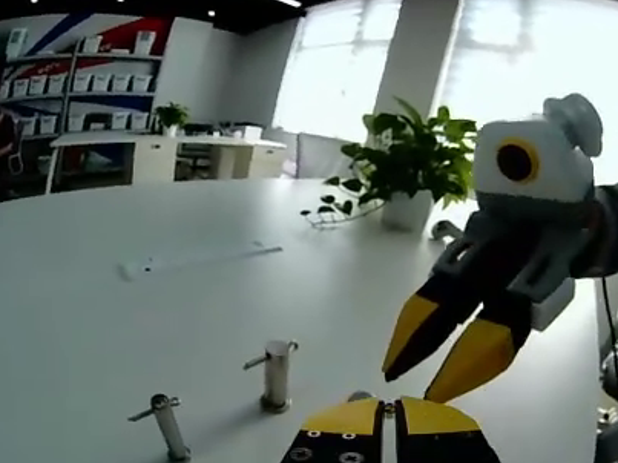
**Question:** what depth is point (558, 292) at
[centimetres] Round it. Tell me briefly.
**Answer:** I'd say 13 cm.

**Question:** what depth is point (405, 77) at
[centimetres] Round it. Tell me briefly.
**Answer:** I'd say 269 cm.

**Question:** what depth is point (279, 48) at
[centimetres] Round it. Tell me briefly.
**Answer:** I'd say 435 cm.

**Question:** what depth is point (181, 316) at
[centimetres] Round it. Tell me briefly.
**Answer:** I'd say 36 cm.

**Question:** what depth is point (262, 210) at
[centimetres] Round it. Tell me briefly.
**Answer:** I'd say 84 cm.

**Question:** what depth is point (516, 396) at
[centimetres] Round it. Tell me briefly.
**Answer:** I'd say 27 cm.

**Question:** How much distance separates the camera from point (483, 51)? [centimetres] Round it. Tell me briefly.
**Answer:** 223 cm, roughly.

